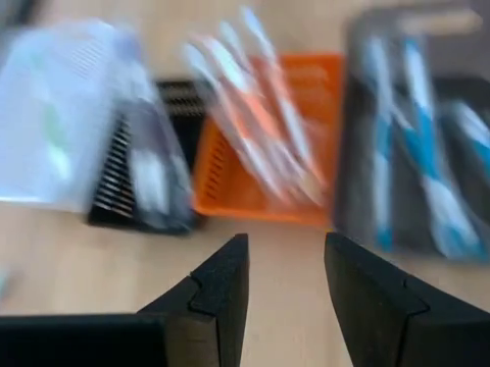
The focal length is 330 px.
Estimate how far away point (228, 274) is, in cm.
7.5
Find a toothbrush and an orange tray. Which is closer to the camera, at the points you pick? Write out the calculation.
Toothbrush: pixel (453, 233), depth ~ 24.5 cm
Orange tray: pixel (229, 195), depth ~ 31.6 cm
Comparison: 24.5 < 31.6
Closer: toothbrush
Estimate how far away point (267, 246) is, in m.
0.300
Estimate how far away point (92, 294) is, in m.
0.330
